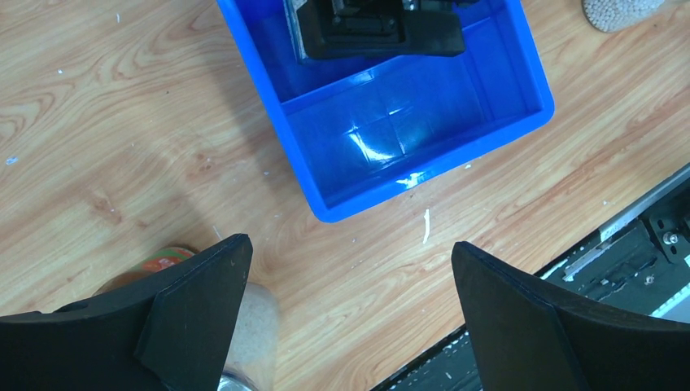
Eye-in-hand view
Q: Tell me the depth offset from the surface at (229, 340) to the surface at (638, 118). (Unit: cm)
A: 24.7
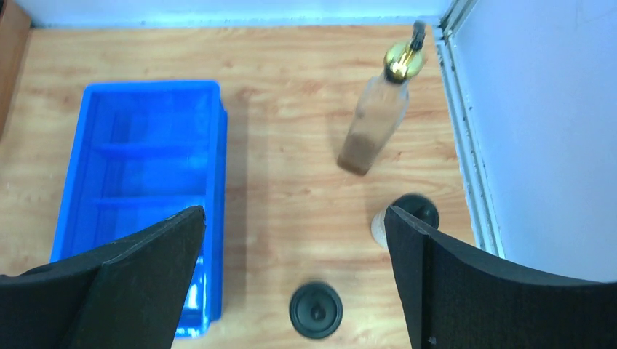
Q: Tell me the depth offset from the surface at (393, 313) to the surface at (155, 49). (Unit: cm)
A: 12.7
